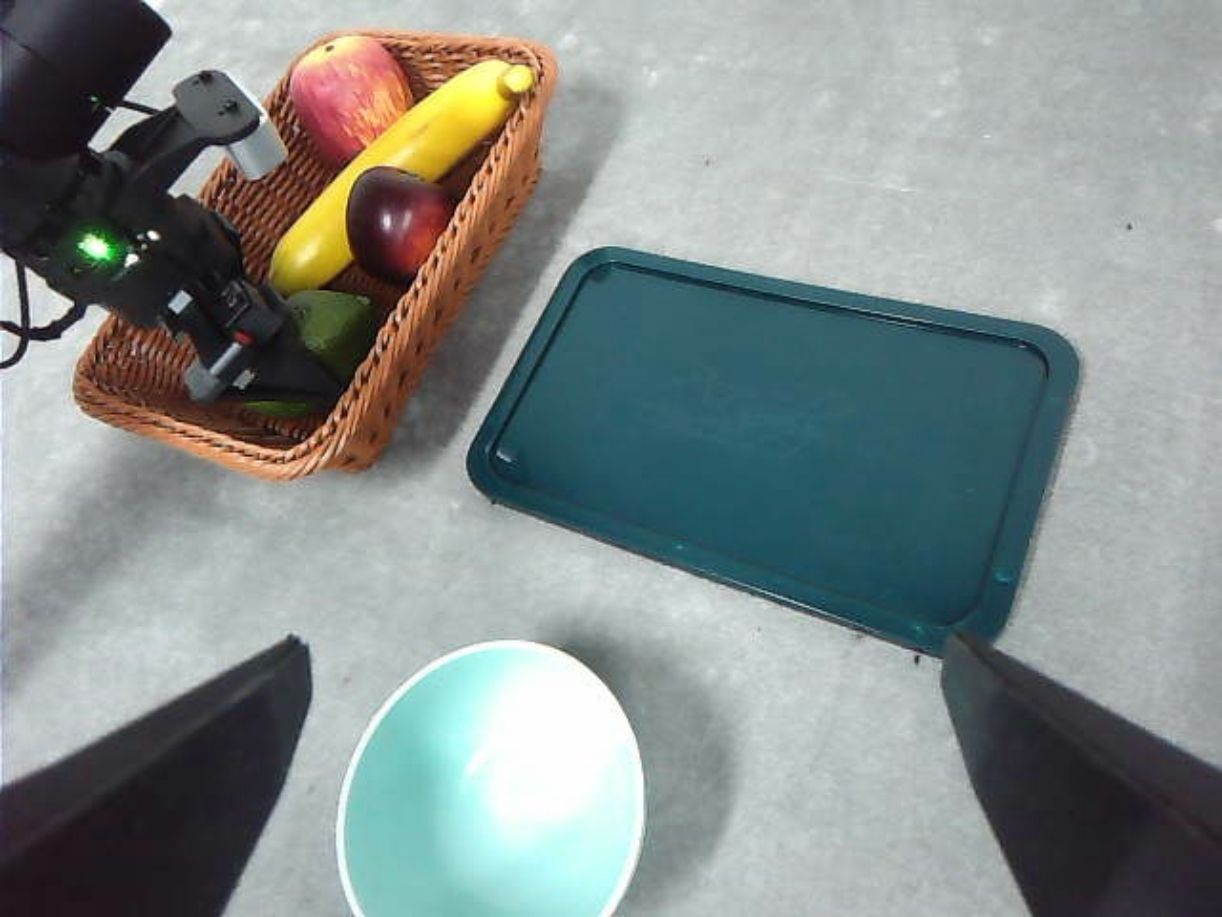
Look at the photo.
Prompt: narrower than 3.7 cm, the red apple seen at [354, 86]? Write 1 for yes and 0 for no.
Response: 0

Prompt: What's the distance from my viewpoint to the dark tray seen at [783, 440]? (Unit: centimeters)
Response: 41.2

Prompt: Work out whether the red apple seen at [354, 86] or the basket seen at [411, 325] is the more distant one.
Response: red apple

